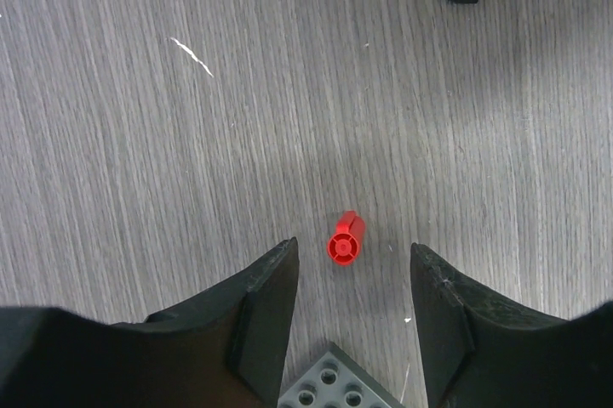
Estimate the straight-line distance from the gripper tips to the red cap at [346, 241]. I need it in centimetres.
The fingertips are 1.6 centimetres from the red cap at [346, 241].
